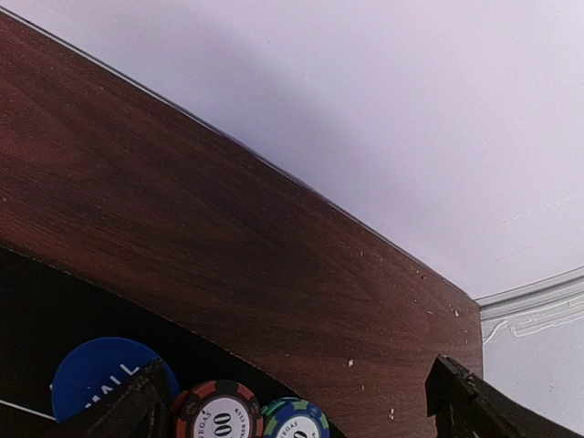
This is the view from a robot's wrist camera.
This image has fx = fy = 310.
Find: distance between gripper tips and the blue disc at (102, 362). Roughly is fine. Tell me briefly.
68 millimeters from the fingertips.
